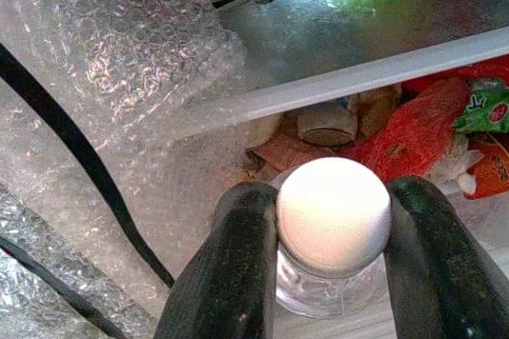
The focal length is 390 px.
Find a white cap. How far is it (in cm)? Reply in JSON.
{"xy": [332, 203], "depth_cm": 9.1}
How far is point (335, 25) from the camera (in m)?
0.45
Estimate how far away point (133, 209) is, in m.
0.28
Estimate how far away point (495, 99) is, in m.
0.48
